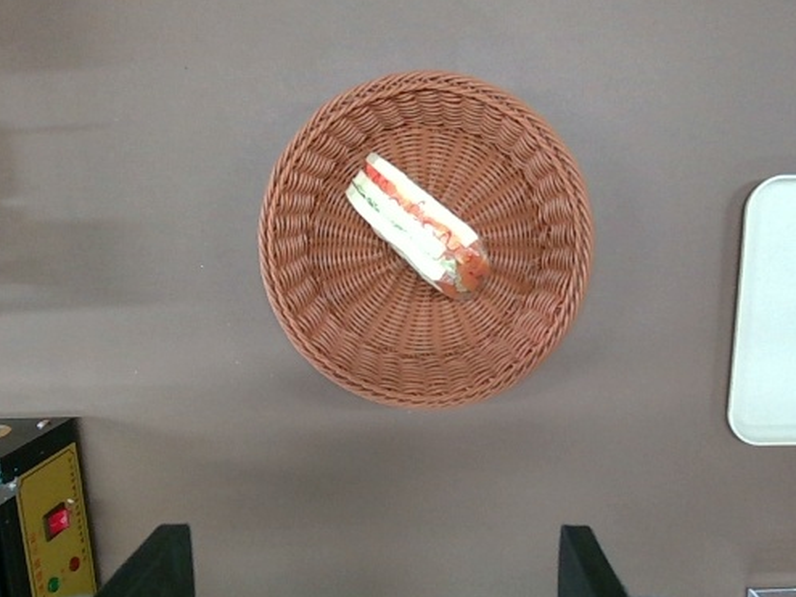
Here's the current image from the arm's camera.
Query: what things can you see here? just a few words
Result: basket, sandwich, white tray, black and yellow device, gripper fingers
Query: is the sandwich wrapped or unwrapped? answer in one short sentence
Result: the sandwich is wrapped in clear packaging.
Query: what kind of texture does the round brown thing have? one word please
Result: woven
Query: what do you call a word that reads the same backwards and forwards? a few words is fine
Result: a palindrome
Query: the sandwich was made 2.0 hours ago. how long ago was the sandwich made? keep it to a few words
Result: 2.0 hours ago
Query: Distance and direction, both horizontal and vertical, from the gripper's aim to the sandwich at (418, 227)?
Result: 0.3 inches to the right / 3.2 inches up
